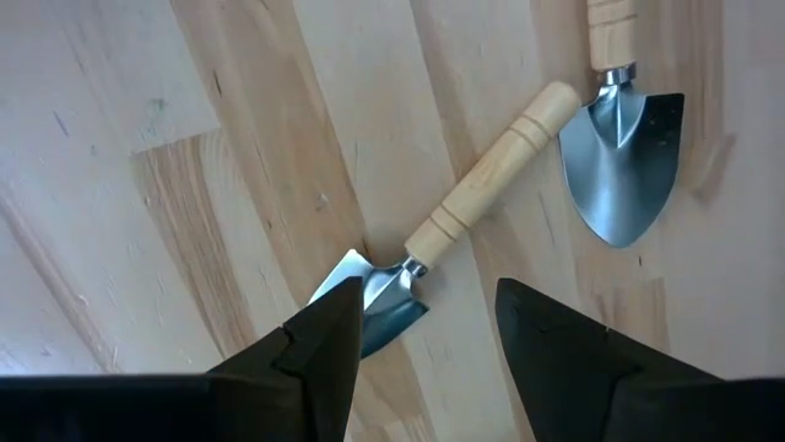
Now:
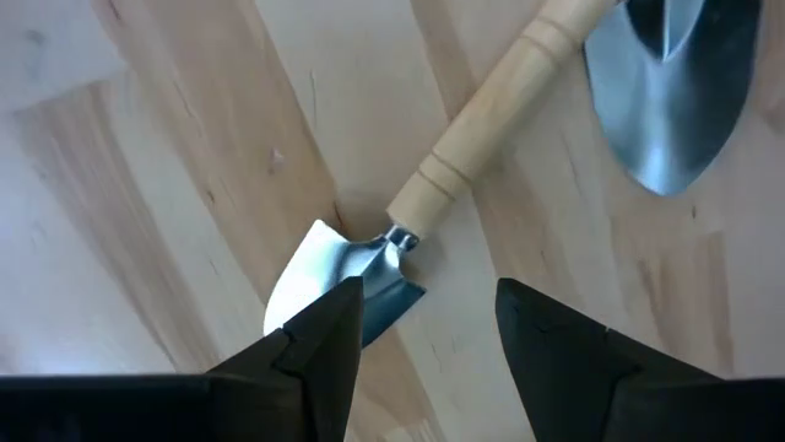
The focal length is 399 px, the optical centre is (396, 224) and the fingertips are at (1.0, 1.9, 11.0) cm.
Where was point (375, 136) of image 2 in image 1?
[398, 188]
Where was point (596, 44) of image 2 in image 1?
[566, 134]
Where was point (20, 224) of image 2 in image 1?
[123, 240]
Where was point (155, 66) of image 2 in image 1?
[241, 128]
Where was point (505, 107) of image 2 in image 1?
[498, 176]
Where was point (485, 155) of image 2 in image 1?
[481, 210]
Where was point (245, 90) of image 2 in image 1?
[305, 149]
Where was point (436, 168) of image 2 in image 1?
[443, 217]
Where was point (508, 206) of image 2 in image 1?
[497, 248]
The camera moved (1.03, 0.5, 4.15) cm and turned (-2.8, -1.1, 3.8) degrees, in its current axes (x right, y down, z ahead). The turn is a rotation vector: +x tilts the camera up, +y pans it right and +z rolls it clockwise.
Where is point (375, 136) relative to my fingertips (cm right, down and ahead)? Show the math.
Same point in image 1: (398, 188)
Lens distortion: small
Corrected for the turn = (398, 188) rotated by (2.8, 1.1, -3.8) degrees = (403, 168)
Shift in y = 168 − 136 = 32 px
Pixels from centre = 168 − 224 = -56 px
Depth = (focal length × move down − pixels from centre × move ahead) / shift = (399 × 0.5 − (-56) × 4.15) / 32 = (199.5 − (-232.4)) / 32 = 431.9 / 32 = 13.5 cm
Right of the camera = (x − centre x) × depth / focal length = (375 − 396) × 13.5 / 399 = -0.7 cm
Down from the camera = (y − centre y) × depth / focal length = (136 − 224) × 13.5 / 399 = -3.0 cm
Offset = (right, down, depth) − fingertips = (-0.7, -3.0, 13.5) − (1.0, 1.9, 11.0) = (-1.7, -4.9, 2.5) cm
Is that point where the fingertips would close? no
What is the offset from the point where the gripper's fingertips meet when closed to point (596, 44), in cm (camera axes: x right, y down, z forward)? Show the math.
Same point in image 1: (566, 134)
Lens distortion: small
Corrected for the turn = (566, 134) rotated by (2.8, 1.1, -3.8) degrees = (570, 101)
Shift in y = 101 − 44 = 57 px
Pixels from centre = 101 − 224 = -123 px
Depth = (focal length × move down − pixels from centre × move ahead) / shift = (399 × 0.5 − (-123) × 4.15) / 57 = (199.5 − (-510.45)) / 57 = 709.95 / 57 = 12.5 cm
Right of the camera = (x − centre x) × depth / focal length = (596 − 396) × 12.5 / 399 = 6.3 cm
Down from the camera = (y − centre y) × depth / focal length = (44 − 224) × 12.5 / 399 = -5.6 cm
Offset = (right, down, depth) − fingertips = (6.3, -5.6, 12.5) − (1.0, 1.9, 11.0) = (5.3, -7.5, 1.5) cm
Is that point where the fingertips would close? no
